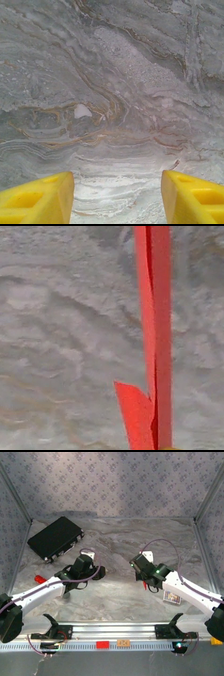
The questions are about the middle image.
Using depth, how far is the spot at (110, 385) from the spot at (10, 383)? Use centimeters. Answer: Somewhere around 5.6 centimeters.
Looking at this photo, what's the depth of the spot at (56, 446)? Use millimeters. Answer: I'd estimate 234 millimeters.
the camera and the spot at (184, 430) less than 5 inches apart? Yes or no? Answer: No.
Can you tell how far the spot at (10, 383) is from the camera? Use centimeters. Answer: Looks like 24.0 centimeters.
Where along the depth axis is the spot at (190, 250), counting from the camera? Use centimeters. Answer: The depth is 25.0 centimeters.
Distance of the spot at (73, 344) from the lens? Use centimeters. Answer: Roughly 24.2 centimeters from the viewpoint.
